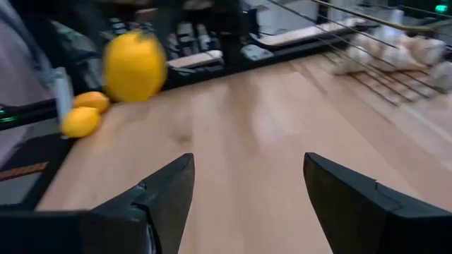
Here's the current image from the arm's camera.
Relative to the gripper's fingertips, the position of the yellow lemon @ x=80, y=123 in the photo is higher.
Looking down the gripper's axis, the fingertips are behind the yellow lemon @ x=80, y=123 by 30.5 centimetres.
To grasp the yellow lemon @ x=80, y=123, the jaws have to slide left.
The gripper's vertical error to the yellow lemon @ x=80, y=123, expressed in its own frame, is 8.8 centimetres down.
